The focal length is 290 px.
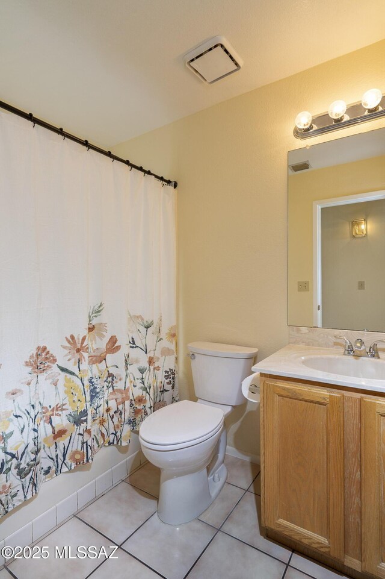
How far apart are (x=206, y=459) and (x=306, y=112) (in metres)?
1.88

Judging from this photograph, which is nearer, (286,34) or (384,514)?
(384,514)

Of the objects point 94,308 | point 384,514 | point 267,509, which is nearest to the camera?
point 384,514

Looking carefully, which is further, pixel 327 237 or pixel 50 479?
pixel 327 237

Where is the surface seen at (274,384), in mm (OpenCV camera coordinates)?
(346, 397, 1227)

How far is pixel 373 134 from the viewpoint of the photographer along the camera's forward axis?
149 centimetres

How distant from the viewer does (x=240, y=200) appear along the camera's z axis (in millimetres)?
1900

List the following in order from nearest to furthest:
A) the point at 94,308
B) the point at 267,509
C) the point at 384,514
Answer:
1. the point at 384,514
2. the point at 267,509
3. the point at 94,308

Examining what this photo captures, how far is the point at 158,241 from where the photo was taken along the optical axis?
79.3 inches

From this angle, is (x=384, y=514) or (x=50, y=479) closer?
(x=384, y=514)

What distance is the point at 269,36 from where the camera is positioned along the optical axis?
1443mm

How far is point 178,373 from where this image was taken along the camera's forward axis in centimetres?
221

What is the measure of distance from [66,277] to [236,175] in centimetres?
124

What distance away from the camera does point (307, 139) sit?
5.41ft

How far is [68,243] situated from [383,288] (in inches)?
62.5

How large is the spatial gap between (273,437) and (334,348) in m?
0.63

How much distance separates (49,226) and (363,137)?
164cm

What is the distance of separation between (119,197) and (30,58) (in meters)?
0.83

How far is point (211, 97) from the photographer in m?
1.91

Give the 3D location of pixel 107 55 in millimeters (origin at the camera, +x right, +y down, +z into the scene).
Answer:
(-451, -1240, 1545)

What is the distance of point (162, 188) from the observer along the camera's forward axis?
205 cm

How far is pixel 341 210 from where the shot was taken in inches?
62.1

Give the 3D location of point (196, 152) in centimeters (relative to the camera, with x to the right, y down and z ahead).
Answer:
(3, -98, 209)
